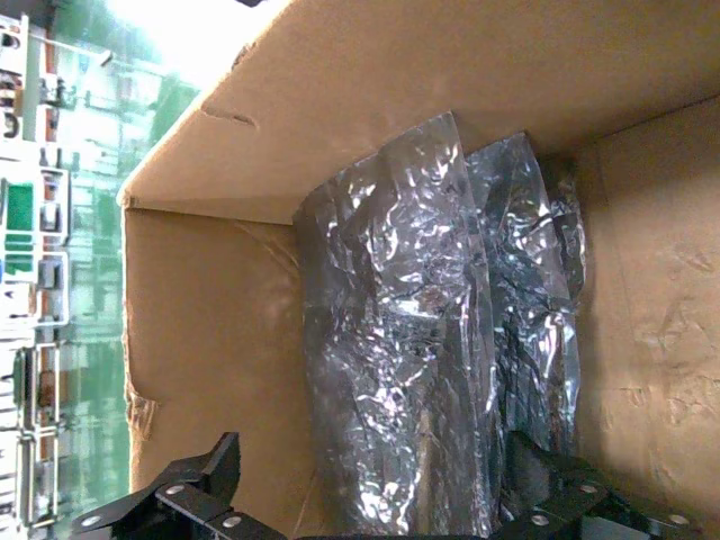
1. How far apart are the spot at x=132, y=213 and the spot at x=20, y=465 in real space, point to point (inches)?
259.7 in
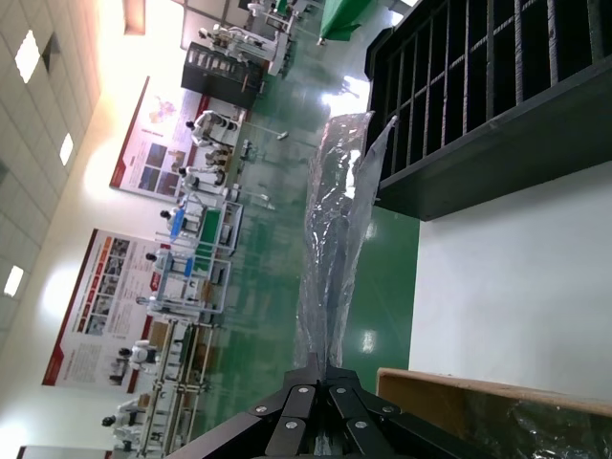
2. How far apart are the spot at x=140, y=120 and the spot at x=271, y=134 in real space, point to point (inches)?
132.5 in
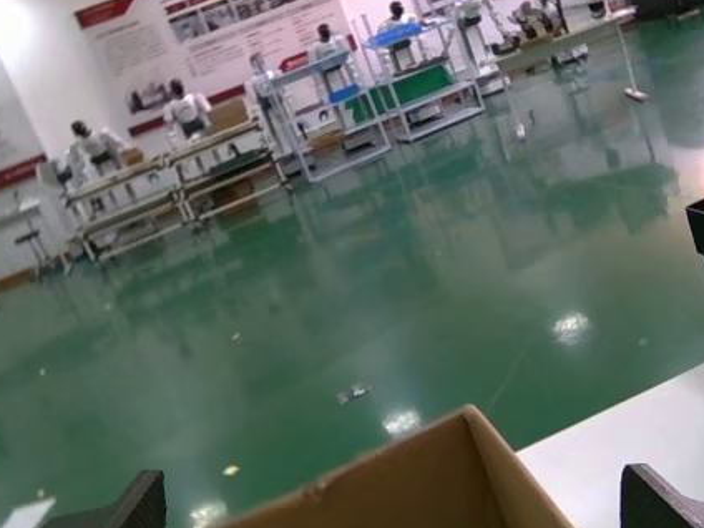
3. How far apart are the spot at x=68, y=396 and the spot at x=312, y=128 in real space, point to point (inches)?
165.6 in
